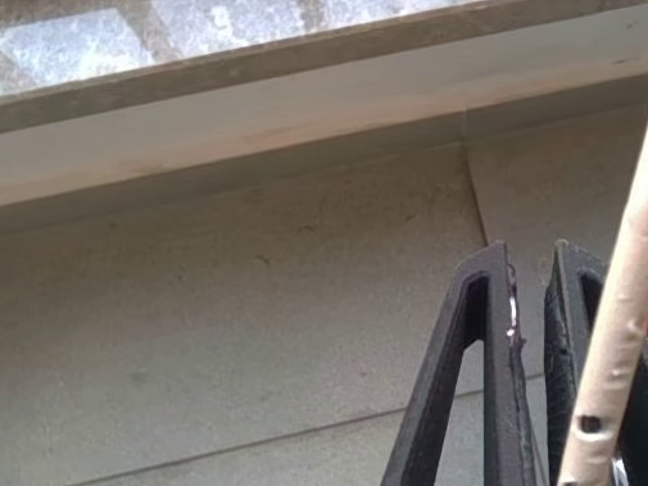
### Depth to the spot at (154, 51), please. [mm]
about 564 millimetres

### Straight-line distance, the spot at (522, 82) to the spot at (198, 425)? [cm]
about 42.2 centimetres

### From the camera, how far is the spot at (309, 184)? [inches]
about 32.0 inches

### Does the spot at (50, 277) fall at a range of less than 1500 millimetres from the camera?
yes

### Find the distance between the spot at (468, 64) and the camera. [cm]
about 66.9 centimetres

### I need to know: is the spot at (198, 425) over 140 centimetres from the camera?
no

